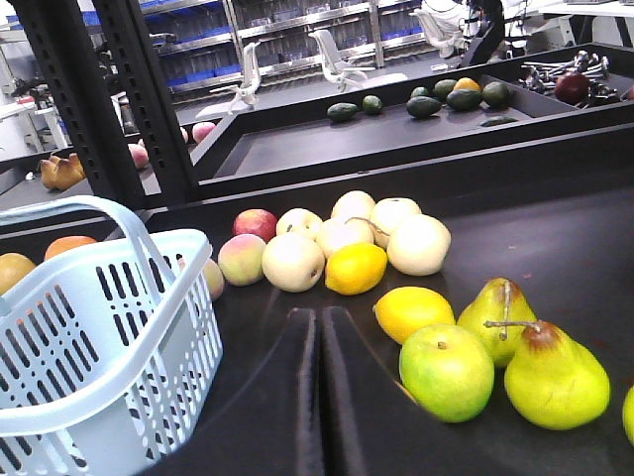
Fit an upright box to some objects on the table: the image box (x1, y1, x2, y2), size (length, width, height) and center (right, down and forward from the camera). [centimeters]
- yellow-green pear: [504, 320, 610, 430], [7.3, 3.7, 8.9], [18.8, 11.8, 39.2] cm

